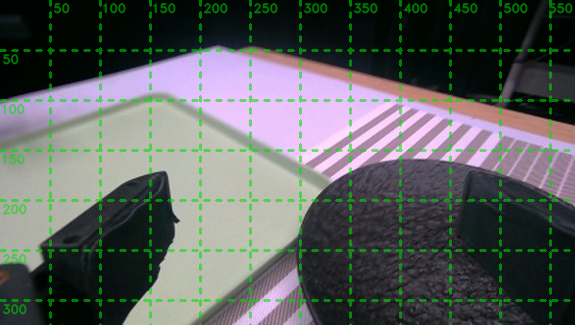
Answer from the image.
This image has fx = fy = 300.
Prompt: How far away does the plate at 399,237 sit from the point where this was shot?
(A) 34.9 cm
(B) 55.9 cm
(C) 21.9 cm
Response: C

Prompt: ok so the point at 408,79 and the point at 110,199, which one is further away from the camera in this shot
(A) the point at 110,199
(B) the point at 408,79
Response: B

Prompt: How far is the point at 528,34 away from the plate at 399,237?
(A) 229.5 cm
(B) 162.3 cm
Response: B

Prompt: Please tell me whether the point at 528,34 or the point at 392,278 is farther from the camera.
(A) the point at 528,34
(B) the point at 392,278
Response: A

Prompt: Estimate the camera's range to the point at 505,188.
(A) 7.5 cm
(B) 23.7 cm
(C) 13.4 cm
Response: A

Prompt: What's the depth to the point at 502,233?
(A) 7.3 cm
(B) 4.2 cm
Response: A

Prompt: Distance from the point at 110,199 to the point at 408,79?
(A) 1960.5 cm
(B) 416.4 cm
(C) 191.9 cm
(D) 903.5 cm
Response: C

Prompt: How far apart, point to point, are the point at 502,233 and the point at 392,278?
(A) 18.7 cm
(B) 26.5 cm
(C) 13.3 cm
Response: C

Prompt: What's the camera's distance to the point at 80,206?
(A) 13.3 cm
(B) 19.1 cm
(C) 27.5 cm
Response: C

